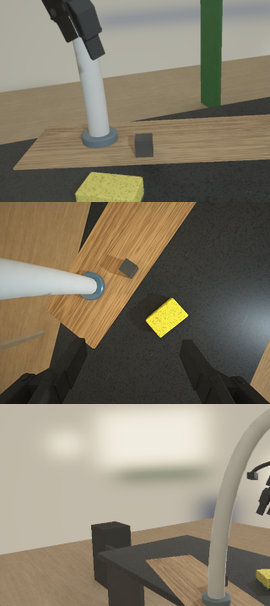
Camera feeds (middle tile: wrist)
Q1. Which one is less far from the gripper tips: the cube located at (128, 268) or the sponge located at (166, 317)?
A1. The sponge.

